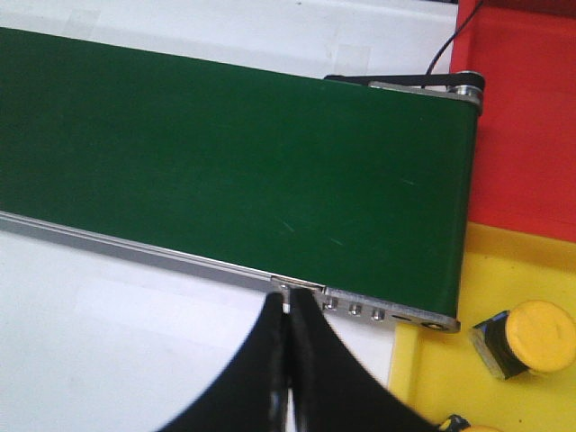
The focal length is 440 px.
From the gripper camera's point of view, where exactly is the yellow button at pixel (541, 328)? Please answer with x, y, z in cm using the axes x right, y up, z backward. [14.0, -6.7, -24.3]
